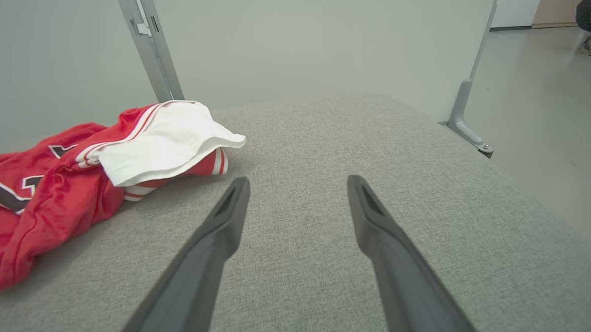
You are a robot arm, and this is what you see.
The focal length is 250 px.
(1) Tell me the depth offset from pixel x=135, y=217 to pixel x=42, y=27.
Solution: 31.3 centimetres
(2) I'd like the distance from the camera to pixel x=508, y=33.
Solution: 308.3 centimetres
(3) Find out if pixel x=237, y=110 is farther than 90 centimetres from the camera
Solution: No
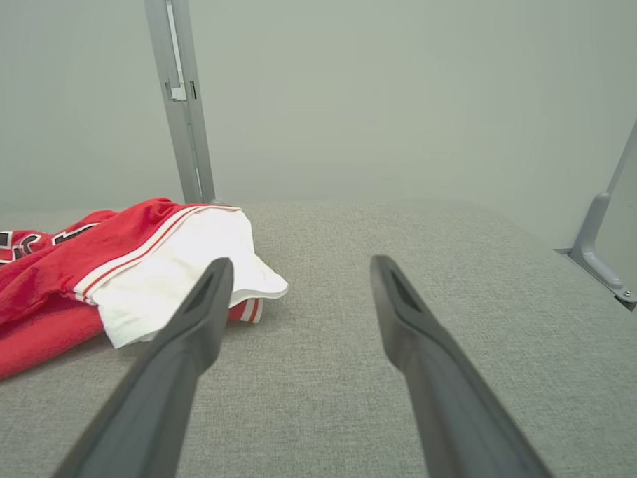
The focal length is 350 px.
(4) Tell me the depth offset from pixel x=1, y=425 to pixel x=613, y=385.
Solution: 5.9 centimetres
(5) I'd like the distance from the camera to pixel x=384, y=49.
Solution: 69.3 centimetres
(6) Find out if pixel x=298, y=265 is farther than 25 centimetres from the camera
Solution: Yes
